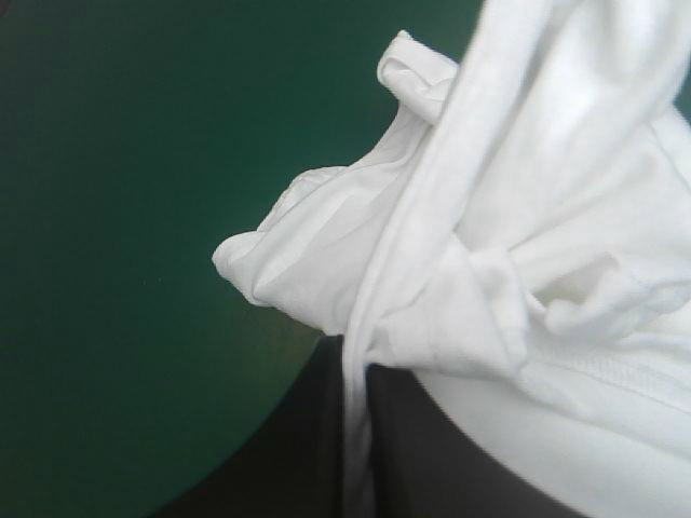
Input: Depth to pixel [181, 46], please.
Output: 14.9 inches
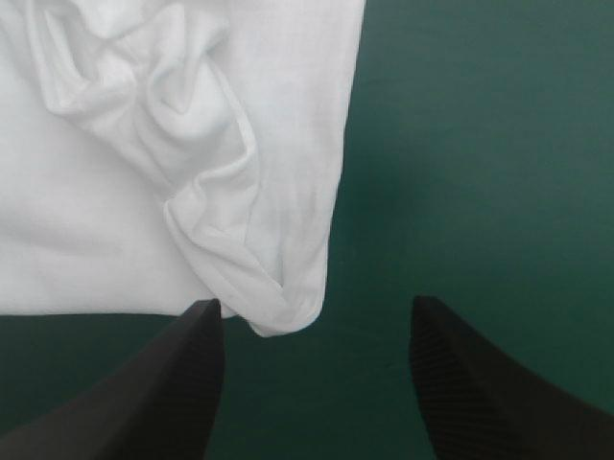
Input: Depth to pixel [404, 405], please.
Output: 8.7 inches
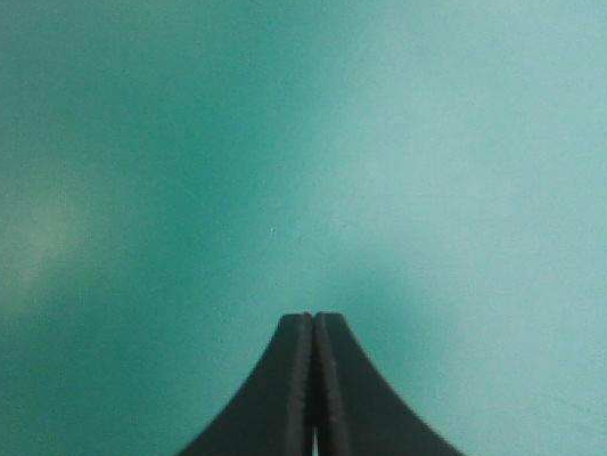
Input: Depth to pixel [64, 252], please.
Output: 12.0 inches
